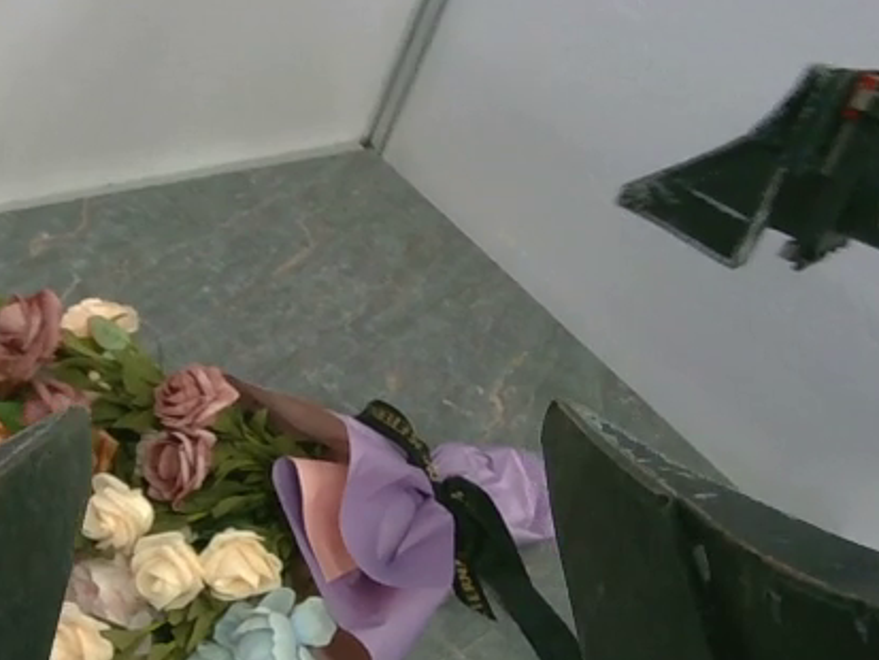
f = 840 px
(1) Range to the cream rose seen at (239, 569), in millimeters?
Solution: 500 millimetres
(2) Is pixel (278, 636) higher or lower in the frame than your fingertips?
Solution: lower
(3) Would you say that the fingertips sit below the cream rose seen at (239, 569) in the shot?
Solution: no
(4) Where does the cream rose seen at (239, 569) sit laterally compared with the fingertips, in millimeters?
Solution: left: 50 millimetres
